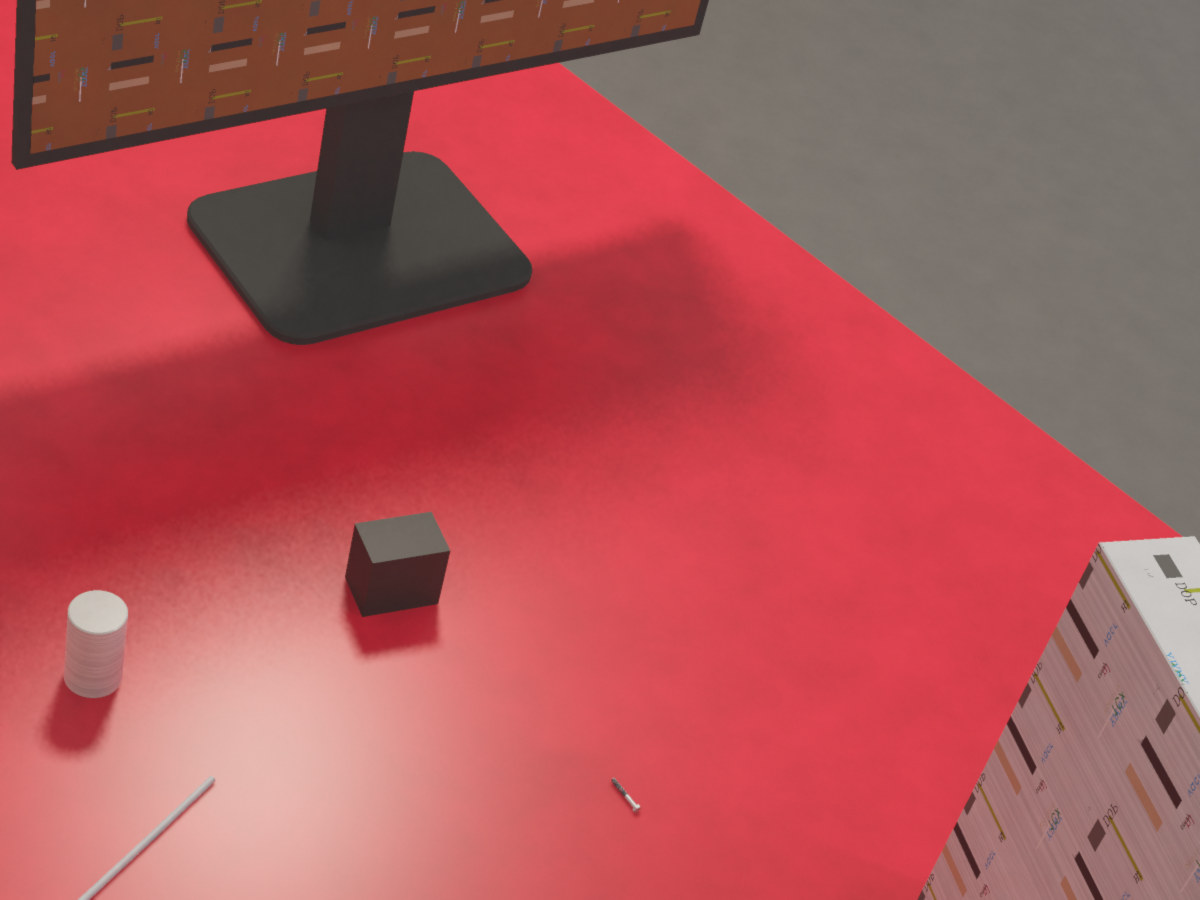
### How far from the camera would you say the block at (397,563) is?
4.5ft

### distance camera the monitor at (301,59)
4.9ft

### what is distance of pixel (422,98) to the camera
5.9ft

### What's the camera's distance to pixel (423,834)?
4.2ft

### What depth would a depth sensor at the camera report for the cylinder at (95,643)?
4.2ft

